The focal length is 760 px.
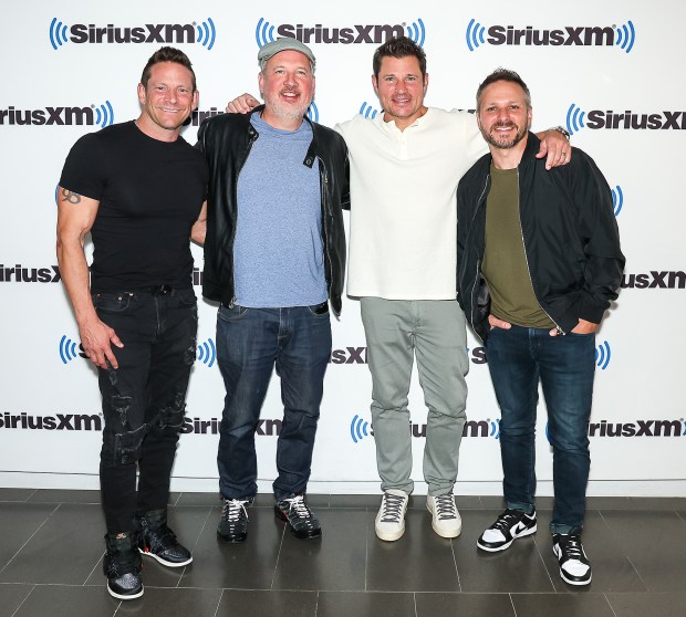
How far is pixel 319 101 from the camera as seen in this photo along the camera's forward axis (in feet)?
11.2

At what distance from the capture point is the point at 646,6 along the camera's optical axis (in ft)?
11.0

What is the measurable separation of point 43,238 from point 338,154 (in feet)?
4.85

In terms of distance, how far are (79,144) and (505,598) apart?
224 cm

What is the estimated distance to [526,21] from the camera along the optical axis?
11.0ft

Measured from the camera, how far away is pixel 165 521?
10.2ft

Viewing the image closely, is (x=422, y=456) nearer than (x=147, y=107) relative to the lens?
No

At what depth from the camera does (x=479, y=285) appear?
2.99 m

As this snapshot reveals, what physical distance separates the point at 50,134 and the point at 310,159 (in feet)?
4.29

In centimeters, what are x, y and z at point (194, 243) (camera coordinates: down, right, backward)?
(-29, -68, -345)

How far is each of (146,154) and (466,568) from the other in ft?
6.57

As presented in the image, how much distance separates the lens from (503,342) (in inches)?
118

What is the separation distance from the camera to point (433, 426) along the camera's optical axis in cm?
334

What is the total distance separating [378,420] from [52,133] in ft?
6.45

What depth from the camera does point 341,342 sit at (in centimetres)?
361

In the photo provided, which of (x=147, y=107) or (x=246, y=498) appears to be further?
(x=246, y=498)

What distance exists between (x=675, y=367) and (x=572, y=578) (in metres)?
1.24

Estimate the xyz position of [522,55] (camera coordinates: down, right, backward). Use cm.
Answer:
(-112, 80, -337)

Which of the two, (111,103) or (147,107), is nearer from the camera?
(147,107)

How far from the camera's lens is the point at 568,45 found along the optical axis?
11.0ft

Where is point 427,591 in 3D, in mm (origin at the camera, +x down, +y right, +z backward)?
(1063, 318, -2859)
